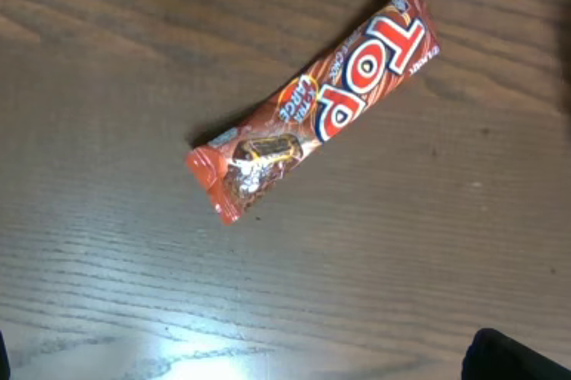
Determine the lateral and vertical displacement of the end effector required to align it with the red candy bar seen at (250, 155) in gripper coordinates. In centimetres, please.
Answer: Move the gripper 1.0cm to the right and 3.6cm down.
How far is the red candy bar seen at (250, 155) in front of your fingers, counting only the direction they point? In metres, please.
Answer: About 0.190m along the axis.
